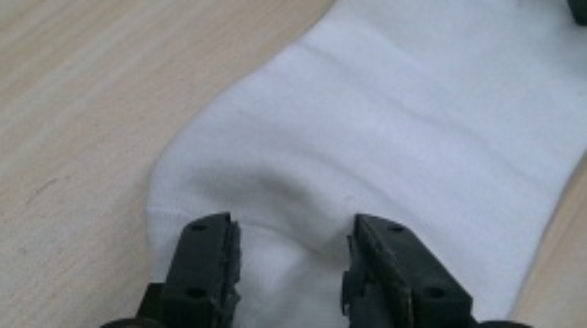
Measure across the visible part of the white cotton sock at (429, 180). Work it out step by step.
True size ≈ 8.5 cm
Endpoints: (300, 41), (521, 280)
Size in pixels = √((521 − 300)² + (280 − 41)²) = 326 px
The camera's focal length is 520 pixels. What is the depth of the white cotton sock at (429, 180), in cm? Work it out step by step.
Depth = focal length × true size / size in pixels = 520 × 8.5 / 326 = 13.6 cm
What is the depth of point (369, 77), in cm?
13.9
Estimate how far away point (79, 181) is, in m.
0.128
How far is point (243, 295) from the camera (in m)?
0.100
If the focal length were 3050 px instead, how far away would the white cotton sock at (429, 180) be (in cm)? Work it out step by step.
Depth = focal length × true size / size in pixels = 3050 × 8.5 / 326 = 79.5 cm
